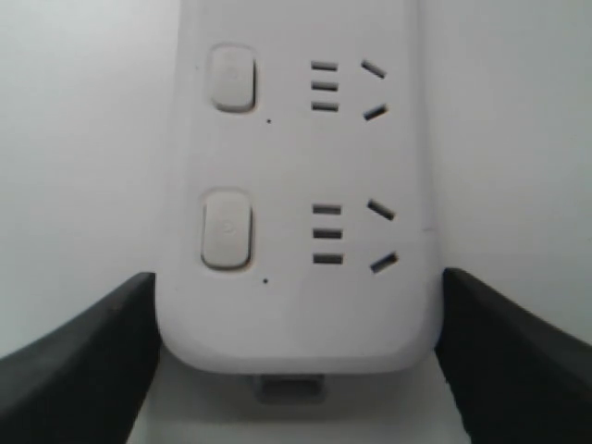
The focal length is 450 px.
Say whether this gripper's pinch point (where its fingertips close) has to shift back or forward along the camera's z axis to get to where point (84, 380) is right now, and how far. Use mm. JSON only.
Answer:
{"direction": "back", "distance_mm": 37}

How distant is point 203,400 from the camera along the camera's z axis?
124 mm

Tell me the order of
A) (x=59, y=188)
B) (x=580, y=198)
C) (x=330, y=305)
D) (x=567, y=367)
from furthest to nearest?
(x=580, y=198) → (x=59, y=188) → (x=330, y=305) → (x=567, y=367)

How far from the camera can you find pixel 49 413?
0.230 ft

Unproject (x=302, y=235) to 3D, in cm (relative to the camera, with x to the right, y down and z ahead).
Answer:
(0.2, 0.8, 11.0)

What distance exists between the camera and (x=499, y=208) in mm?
153

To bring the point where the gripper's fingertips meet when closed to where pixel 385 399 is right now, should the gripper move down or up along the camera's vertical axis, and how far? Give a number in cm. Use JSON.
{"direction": "down", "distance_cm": 2.5}

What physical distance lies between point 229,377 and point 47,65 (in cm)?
11.1

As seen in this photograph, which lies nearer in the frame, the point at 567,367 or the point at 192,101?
the point at 567,367

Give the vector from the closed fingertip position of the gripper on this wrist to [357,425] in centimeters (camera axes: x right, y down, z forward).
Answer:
(1.6, 3.1, 0.8)

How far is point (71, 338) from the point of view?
0.278 ft

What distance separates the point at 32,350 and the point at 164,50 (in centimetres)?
10.5

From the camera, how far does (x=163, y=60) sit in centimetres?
15.1

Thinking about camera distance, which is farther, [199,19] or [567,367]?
[199,19]

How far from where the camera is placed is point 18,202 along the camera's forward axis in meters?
0.133

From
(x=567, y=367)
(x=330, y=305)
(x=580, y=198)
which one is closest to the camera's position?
(x=567, y=367)

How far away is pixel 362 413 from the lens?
0.129m

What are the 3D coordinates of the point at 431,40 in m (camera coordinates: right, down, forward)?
(0.051, -0.059, 0.169)

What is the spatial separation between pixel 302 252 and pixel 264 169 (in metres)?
0.023

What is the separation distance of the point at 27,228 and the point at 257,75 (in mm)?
79

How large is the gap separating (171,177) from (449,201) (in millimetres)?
91

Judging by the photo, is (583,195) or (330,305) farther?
(583,195)

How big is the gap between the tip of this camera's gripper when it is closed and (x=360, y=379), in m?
0.029

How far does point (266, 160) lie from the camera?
11.5cm

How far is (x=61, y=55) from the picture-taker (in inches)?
5.78

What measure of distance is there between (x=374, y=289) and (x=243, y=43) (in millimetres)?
74

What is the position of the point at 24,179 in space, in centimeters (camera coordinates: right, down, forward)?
(-7.9, -0.6, 13.5)
